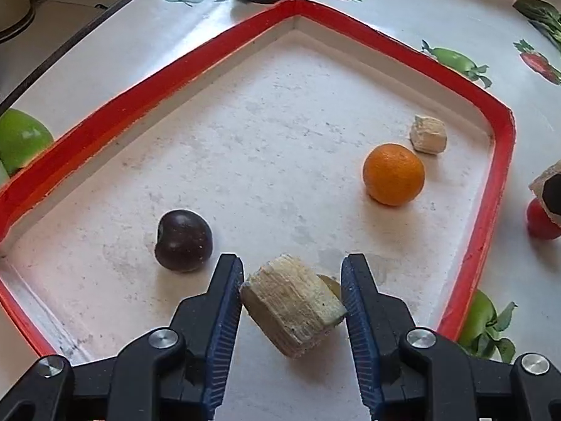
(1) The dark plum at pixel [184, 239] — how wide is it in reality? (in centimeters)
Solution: 2.6 cm
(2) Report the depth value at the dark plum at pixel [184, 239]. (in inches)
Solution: 6.3 in
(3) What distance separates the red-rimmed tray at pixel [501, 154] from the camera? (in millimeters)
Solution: 242 mm
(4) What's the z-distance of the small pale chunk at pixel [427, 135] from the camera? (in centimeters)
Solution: 23.7 cm
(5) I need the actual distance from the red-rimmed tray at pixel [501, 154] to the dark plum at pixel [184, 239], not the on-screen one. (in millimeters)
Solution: 214 mm
